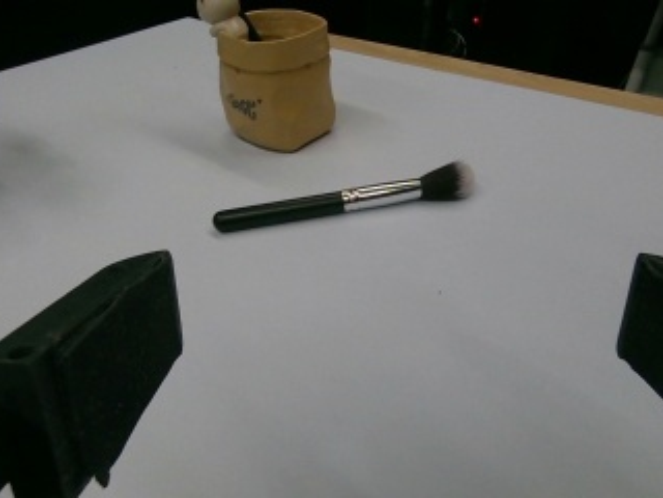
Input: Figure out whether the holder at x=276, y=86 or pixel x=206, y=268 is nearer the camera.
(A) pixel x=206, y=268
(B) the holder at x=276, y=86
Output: A
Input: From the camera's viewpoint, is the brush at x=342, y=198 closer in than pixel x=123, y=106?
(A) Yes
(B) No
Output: A
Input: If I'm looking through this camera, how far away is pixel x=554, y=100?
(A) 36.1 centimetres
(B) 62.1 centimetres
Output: A
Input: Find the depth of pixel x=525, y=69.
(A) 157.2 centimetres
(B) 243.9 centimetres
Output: A
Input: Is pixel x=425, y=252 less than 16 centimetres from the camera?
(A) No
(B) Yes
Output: A
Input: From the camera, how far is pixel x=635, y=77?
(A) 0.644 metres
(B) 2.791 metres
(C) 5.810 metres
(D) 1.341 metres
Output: D
